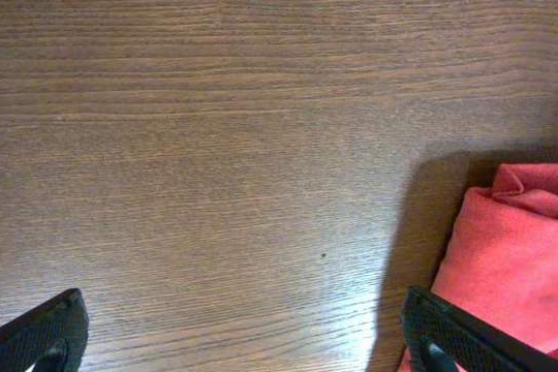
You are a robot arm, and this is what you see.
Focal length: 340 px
**Question:** How far should the hand move laterally to line up with the red cloth at <506, 277>?
(A) 6.2 in to the right
(B) 6.2 in to the left
**Answer:** (A) 6.2 in to the right

**Question:** 5 in forward along the gripper axis — would that still leave it short of the red cloth at <506, 277>?
(A) No
(B) Yes
**Answer:** (A) No

